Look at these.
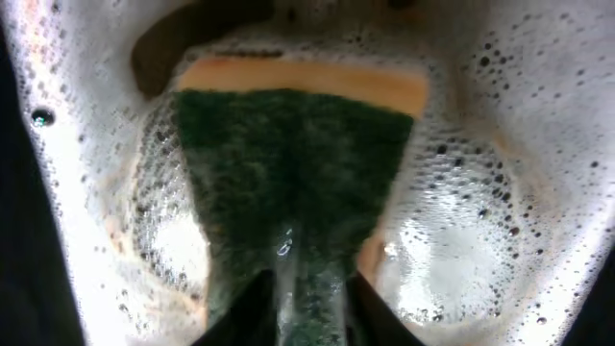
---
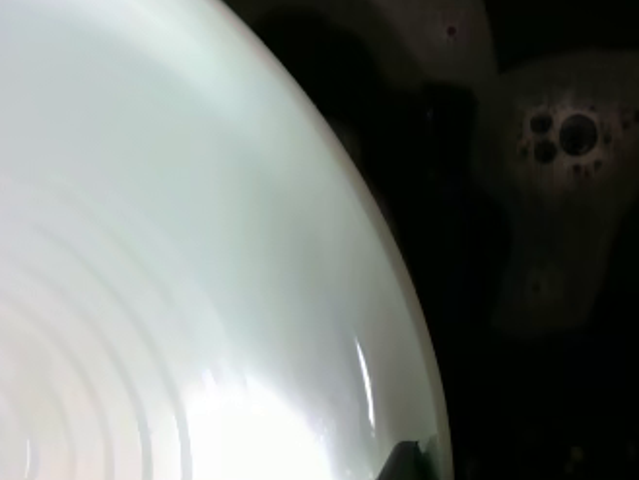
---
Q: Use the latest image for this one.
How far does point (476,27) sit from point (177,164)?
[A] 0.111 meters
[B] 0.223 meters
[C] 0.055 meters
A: [C] 0.055 meters
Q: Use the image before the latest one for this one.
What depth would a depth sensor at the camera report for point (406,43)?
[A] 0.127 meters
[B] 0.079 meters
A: [B] 0.079 meters
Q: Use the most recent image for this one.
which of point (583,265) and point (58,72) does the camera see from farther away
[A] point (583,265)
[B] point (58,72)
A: [B] point (58,72)
